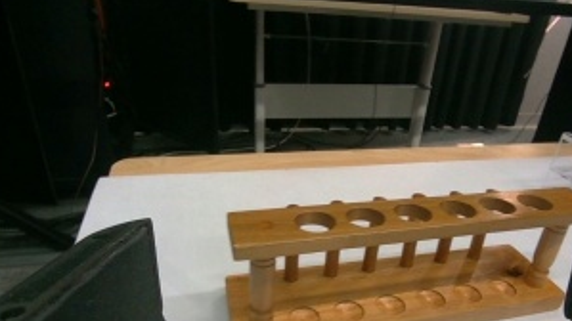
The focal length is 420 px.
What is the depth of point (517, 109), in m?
2.647
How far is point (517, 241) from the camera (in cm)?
39.0
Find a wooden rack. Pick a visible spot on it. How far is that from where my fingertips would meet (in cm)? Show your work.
Where the fingertips would meet: pixel (358, 248), depth ≈ 11.4 cm
Wooden rack: pixel (335, 304), depth ≈ 27.5 cm
Forward = object depth - fingertip depth = 27.5 - 11.4 = 16.1 cm
Right of the fingertips ≈ -0.1 cm
Down from the fingertips ≈ 4.8 cm
Distance = √(forward² + right² + down²) = √(16.1² + (-0.1)² + 4.8²) = 16.8 cm
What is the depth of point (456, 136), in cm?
248.2
